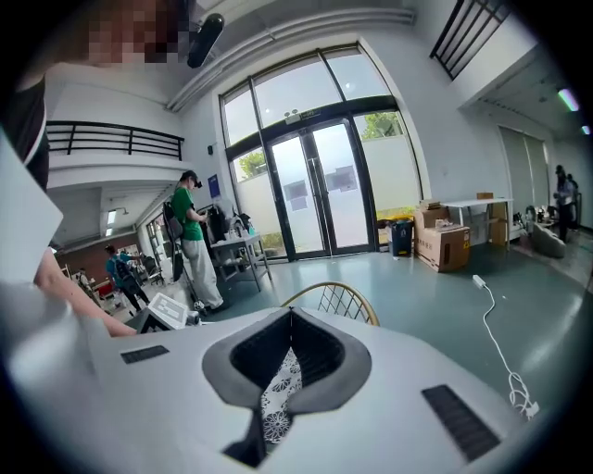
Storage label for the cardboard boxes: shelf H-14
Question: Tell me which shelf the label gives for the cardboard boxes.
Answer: shelf H-14

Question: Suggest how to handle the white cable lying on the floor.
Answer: coil it loosely, without sharp bends

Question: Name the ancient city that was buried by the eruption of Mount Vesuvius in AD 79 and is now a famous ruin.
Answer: Pompeii

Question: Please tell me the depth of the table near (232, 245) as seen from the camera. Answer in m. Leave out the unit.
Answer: 1.75

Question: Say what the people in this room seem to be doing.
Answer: working with equipment in a workshop

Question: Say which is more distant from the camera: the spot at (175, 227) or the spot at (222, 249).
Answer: spot at (222, 249)

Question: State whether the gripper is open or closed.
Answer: The gripper looks open, with a gap between its jaws.

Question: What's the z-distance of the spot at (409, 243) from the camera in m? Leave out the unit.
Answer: 1.73

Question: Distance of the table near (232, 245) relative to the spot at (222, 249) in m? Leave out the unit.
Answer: 0.20

